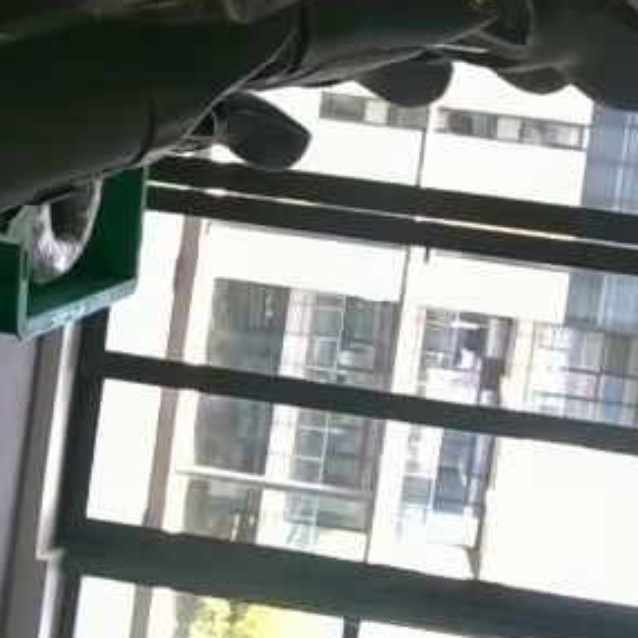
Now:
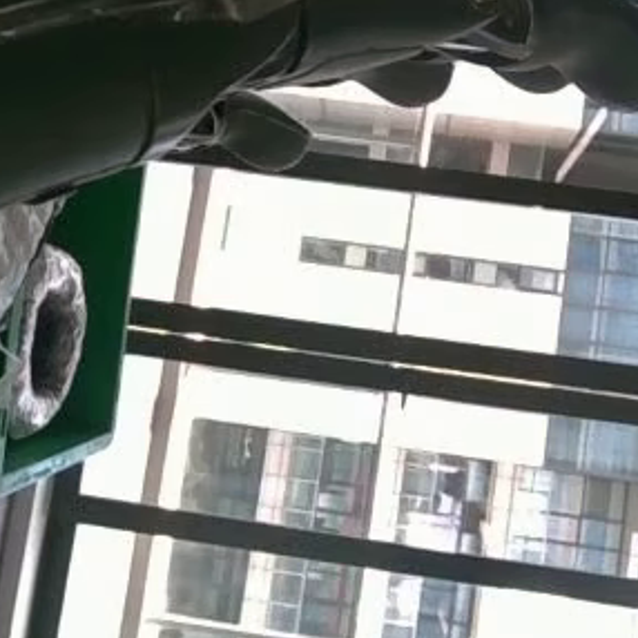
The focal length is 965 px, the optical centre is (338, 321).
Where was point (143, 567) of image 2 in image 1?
[170, 422]
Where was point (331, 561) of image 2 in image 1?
[353, 415]
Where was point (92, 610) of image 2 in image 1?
[122, 463]
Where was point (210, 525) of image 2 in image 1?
[236, 380]
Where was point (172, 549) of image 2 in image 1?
[198, 404]
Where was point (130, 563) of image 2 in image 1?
[157, 418]
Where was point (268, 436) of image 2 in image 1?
[290, 295]
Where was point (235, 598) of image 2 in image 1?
[260, 452]
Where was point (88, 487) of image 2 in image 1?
[113, 343]
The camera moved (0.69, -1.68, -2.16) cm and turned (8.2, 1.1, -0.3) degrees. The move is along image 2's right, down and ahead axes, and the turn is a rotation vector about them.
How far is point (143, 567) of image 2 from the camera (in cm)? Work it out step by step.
In image 1: (170, 422)
Lens distortion: small
Without the rotation = (170, 422) rotated by (-8.2, -1.1, 0.3) degrees = (145, 564)
Parallax in y = 564 - 567 = -3 px, too small to triangulate
Depth by eye ≈ 281.8 cm
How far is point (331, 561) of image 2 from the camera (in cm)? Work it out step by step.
In image 1: (353, 415)
Lens distortion: small
Without the rotation = (353, 415) rotated by (-8.2, -1.1, 0.3) degrees = (334, 557)
Parallax in y = 557 - 561 = -4 px, too small to triangulate
Depth by eye ≈ 275.9 cm
